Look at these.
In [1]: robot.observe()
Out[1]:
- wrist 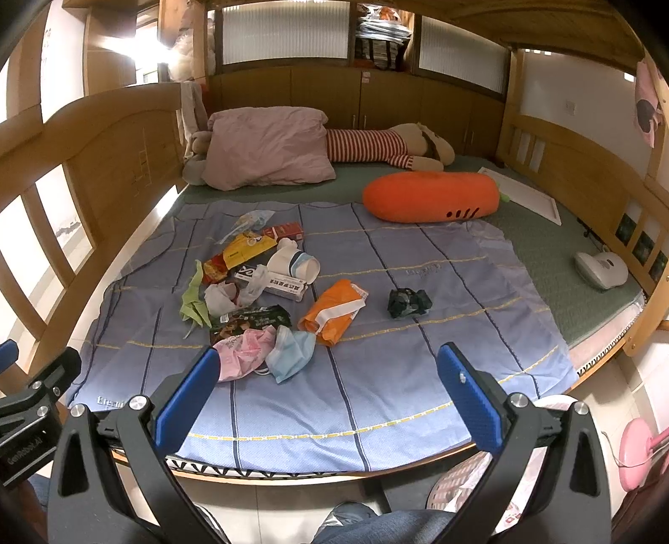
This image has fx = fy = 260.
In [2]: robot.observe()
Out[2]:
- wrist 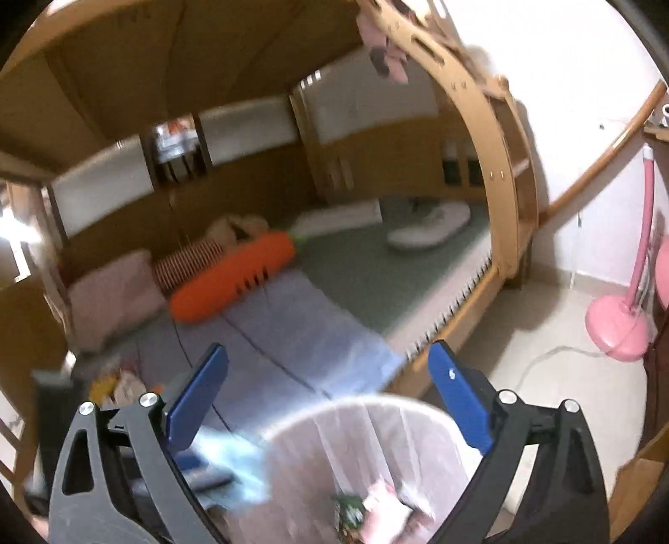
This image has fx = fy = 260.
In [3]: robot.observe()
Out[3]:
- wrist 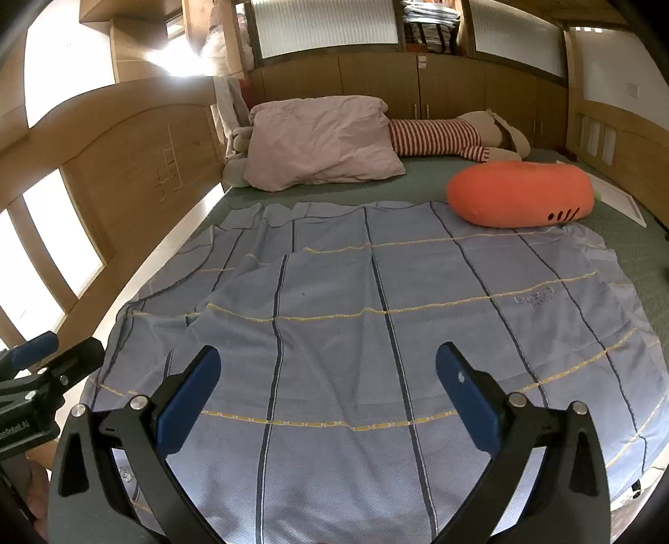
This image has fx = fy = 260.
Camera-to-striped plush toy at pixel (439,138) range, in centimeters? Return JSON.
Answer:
{"value_cm": 83.4}
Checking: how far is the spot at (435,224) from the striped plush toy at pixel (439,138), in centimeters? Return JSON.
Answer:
{"value_cm": 55.8}
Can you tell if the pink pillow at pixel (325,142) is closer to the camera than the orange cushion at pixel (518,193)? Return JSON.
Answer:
{"value": false}
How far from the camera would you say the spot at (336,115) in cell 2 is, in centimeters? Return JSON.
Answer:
{"value_cm": 146.2}
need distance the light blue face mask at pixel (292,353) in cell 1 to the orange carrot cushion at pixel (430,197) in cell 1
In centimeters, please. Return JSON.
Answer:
{"value_cm": 53.2}
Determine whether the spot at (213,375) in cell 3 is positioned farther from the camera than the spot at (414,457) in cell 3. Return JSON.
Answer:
{"value": false}
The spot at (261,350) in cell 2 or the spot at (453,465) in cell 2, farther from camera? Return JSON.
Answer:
{"value": "spot at (261,350) in cell 2"}
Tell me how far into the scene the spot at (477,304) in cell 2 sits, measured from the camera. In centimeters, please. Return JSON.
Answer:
{"value_cm": 58.6}
